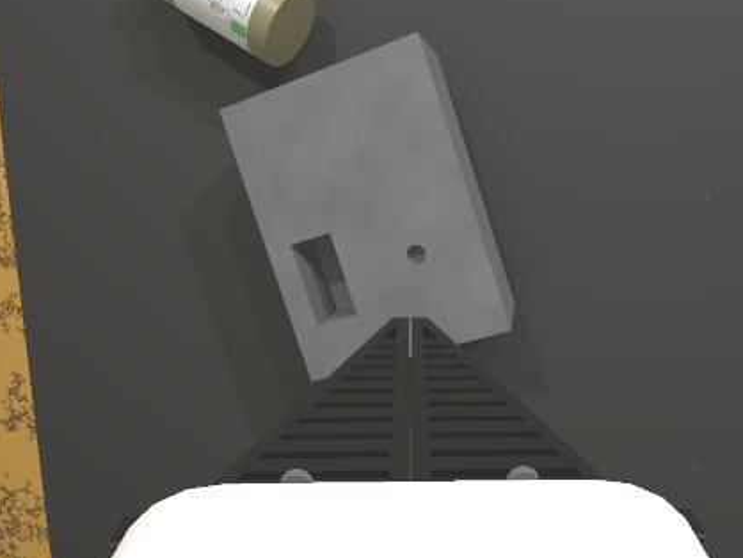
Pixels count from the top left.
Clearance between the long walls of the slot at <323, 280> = 0.029 m
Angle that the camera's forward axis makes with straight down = 20°
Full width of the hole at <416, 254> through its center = 0.012 m
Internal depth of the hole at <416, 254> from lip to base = 0.007 m
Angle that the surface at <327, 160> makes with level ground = 0°
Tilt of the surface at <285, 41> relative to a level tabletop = 90°
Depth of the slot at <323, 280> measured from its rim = 0.039 m
